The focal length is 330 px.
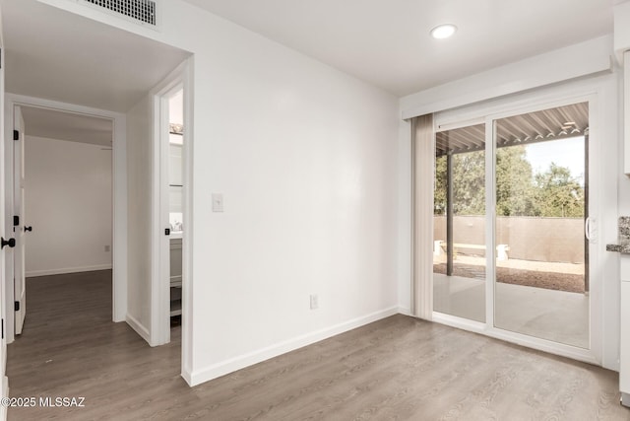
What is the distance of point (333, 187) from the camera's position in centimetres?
324

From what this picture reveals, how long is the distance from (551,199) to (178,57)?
3.25 m

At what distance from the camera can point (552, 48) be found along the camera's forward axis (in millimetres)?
2785

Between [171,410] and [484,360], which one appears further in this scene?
[484,360]

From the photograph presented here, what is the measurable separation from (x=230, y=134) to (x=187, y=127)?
0.30 metres

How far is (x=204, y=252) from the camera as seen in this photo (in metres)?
2.34

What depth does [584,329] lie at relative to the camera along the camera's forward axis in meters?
2.78

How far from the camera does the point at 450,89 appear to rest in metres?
3.49

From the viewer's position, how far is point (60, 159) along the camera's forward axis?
6191 mm

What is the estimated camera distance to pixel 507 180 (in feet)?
10.5

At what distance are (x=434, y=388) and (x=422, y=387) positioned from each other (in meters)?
0.08

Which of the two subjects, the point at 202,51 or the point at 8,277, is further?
the point at 8,277

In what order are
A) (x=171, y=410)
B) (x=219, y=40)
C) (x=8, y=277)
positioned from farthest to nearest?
(x=8, y=277), (x=219, y=40), (x=171, y=410)

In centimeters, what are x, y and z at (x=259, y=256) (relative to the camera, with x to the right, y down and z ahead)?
(-44, 37, 265)

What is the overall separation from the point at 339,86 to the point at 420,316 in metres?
2.61

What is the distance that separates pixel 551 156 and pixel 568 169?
0.17 meters

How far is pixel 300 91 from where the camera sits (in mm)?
2943

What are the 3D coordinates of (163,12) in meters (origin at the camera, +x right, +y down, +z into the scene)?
(-0.97, -1.27, 2.14)

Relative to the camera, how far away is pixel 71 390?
2.21 metres

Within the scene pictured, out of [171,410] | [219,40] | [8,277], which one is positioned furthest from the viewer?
[8,277]

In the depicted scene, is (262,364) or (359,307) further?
(359,307)

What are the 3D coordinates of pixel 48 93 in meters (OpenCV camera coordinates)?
(-2.47, -1.09, 3.09)

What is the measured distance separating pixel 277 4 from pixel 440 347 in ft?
9.83
